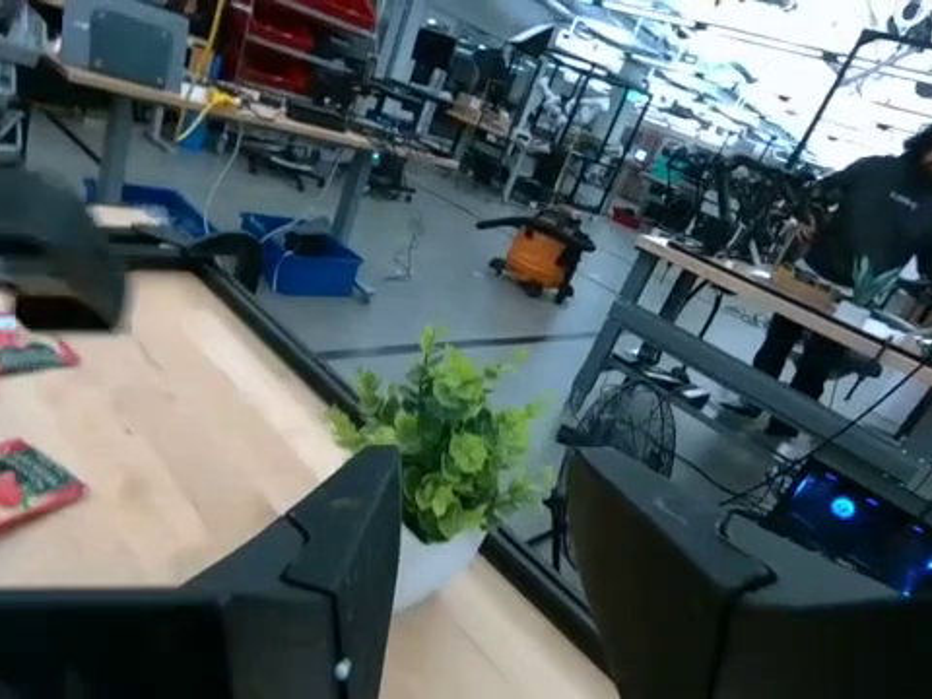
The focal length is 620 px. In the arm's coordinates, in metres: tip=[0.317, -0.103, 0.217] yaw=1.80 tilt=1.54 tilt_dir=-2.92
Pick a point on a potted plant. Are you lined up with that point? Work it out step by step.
Potted plant: pixel (439, 447)
Where the gripper would land, going straight down: below the picture
Gap right in the picture ≈ 0.028 m
Gap up in the picture ≈ 0.175 m
Picture right, in the arm's axes = (cos(yaw), sin(yaw)) = (cos(1.80), sin(1.80)) = (-0.227, 0.974)
Picture up, in the arm's axes = (-sin(yaw), cos(yaw)) = (-0.974, -0.227)
Move = gap right × picture right + gap up × picture up = 0.028 × (-0.227, 0.974) + 0.175 × (-0.974, -0.227) = (-0.177, -0.012) m
Target = tip + move = (0.317, -0.103) + (-0.177, -0.012) = (0.140, -0.115) m
Distance to move = √((-0.177)² + (-0.012)²) = 0.177 m
Lined up (within 0.02 m)? 0.177 ≥ 0.02, so no
